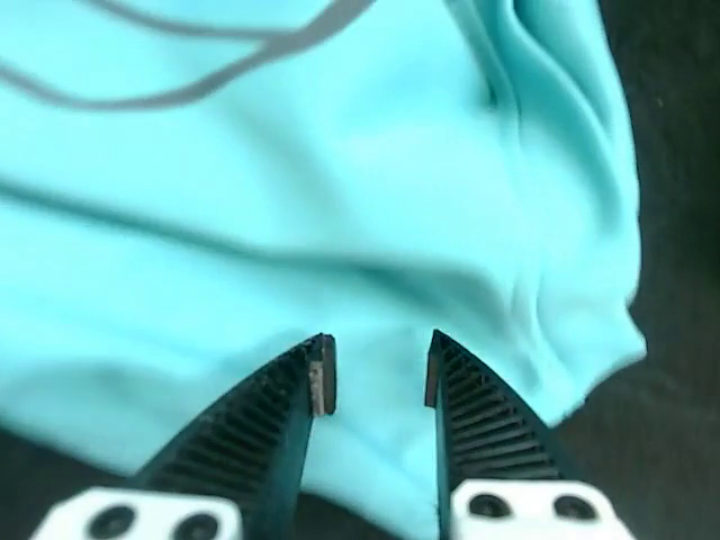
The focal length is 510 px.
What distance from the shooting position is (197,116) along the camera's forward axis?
0.12 m

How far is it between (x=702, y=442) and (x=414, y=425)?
9.2cm

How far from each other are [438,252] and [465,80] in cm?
4.3

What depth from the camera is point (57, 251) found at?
12.4 centimetres

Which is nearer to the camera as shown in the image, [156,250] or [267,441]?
[267,441]

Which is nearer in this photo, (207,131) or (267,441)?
(267,441)

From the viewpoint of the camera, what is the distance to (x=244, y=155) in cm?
12.4

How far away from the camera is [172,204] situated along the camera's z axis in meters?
0.12

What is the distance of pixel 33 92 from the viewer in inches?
4.67

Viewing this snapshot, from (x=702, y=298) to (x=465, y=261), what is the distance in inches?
2.97

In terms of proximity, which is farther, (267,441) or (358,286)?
(358,286)

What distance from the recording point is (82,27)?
0.385 ft

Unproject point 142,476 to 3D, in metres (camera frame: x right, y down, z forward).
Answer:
(-0.035, 0.035, 0.084)

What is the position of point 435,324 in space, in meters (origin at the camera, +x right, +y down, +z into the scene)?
(0.022, 0.017, 0.137)

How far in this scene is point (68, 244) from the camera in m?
0.12

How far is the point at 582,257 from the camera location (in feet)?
0.44

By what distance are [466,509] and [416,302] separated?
0.216 ft

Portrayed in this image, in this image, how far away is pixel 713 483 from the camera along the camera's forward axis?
16.1 cm

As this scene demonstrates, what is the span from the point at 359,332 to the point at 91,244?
0.07 m

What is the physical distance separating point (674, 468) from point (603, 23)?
13.4 centimetres

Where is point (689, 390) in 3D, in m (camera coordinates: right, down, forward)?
(0.100, 0.038, 0.153)
